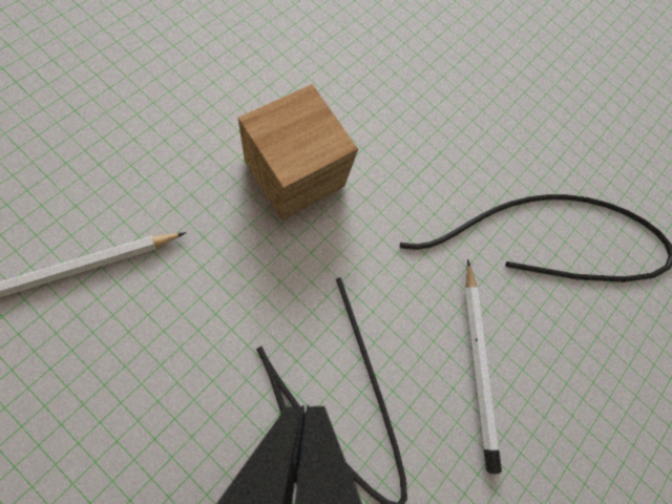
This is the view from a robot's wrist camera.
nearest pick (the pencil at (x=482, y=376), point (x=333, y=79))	pencil at (x=482, y=376)
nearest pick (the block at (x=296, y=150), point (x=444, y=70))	block at (x=296, y=150)
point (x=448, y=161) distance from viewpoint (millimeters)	272
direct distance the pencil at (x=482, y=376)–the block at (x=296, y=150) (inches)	6.3
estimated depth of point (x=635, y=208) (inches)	11.1
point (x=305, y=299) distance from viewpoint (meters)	0.233
